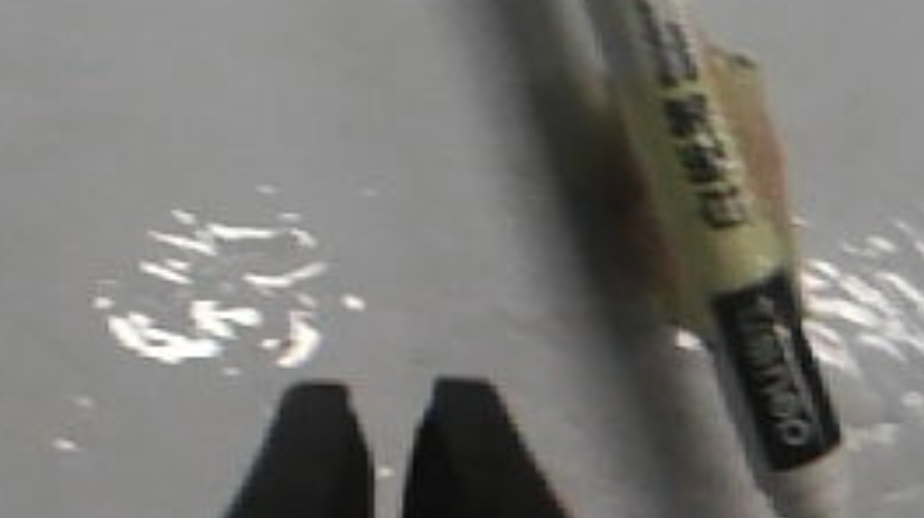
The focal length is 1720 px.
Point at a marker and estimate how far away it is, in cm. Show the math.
Position in the image: (705, 180)
Opposite edges: (658, 219), (754, 188)
Span in the image = √((754 − 658)² + (219 − 188)²) = 101 px
True span ≈ 1.5 cm
Depth = focal length × true span / span in the image = 1720 × 1.5 / 101 = 25.5 cm
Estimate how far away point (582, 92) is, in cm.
26.9
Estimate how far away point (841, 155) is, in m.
0.284
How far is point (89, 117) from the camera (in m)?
0.239
